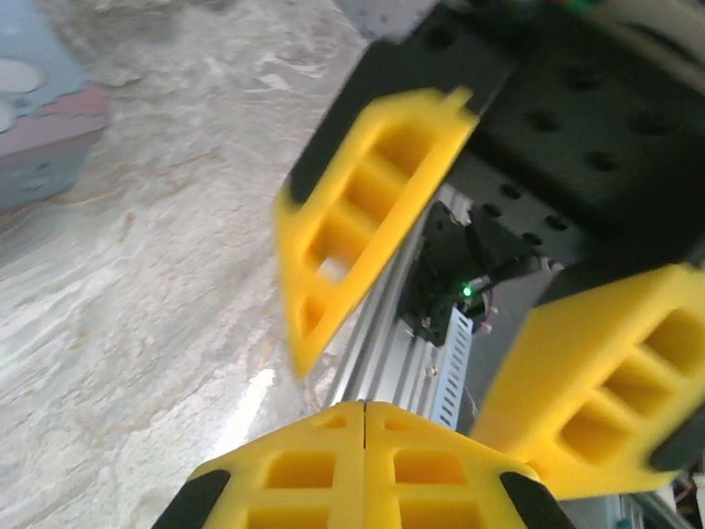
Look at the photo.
i need the depth for the spot at pixel (498, 177)
Use meters. Answer in JSON.
=> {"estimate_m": 0.103}
Who's farther from the camera here, the spot at pixel (318, 65) or the spot at pixel (86, 164)? Answer in JSON.
=> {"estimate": "spot at pixel (318, 65)"}
From where this photo was taken, how far away is the spot at pixel (394, 338) in meters? Answer in JSON.
=> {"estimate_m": 0.434}
what depth is the spot at pixel (161, 433) at
Use meters. Answer in JSON.
=> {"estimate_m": 0.260}
Measured from the camera, is the spot at pixel (179, 97) farther than the spot at pixel (47, 272)? Answer in JSON.
=> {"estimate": true}
Let me check the distance from the spot at pixel (318, 65) to the spot at pixel (498, 177). Use meters. Answer in JSON.
=> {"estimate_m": 0.475}
What's the spatial distance between the spot at pixel (394, 338) and the spot at pixel (179, 97) in meters? Answer in JSON.
=> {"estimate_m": 0.295}
